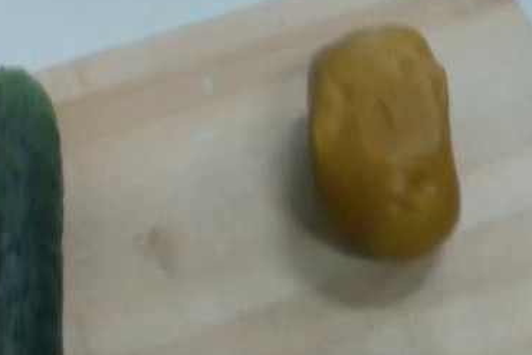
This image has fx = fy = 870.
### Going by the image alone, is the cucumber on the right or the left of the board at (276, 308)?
Left

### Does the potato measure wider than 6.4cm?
Nope

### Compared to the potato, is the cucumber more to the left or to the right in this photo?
Left

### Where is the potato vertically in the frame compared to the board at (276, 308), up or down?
Up

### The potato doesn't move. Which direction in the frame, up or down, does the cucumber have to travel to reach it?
Up

